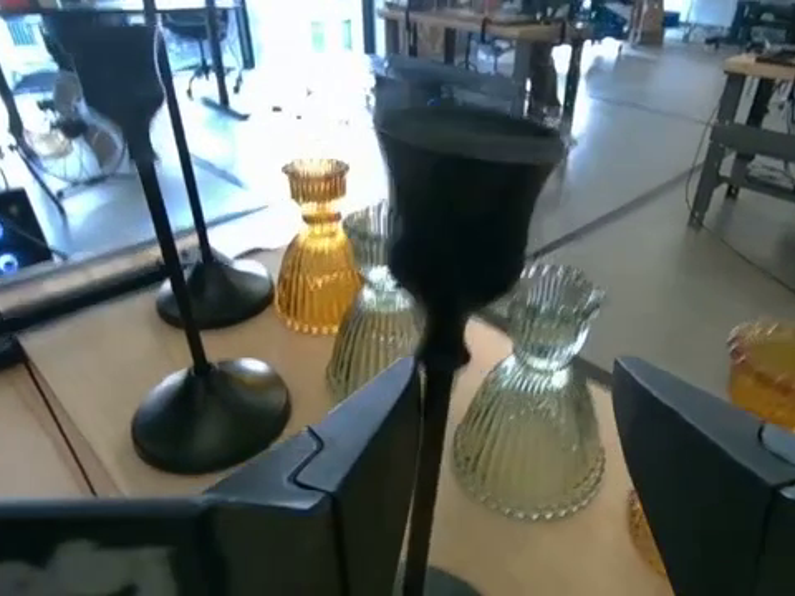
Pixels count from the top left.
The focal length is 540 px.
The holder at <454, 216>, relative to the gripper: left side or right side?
left
